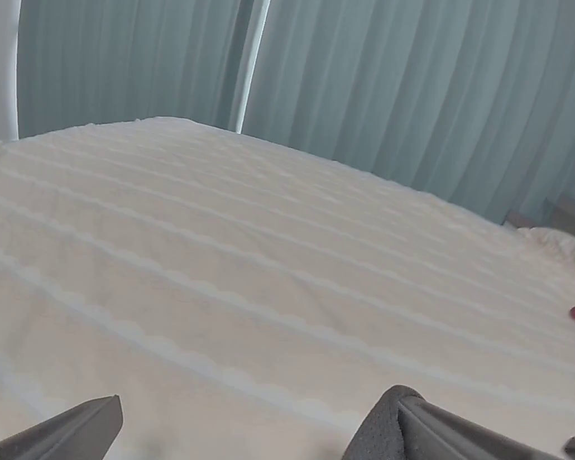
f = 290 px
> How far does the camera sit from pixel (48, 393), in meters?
0.12 m
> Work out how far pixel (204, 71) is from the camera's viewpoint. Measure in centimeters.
124 cm
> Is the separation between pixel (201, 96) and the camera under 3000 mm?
yes
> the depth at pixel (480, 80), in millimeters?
1096 mm
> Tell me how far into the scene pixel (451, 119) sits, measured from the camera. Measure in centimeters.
119 cm
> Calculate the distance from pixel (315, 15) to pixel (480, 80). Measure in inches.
30 in
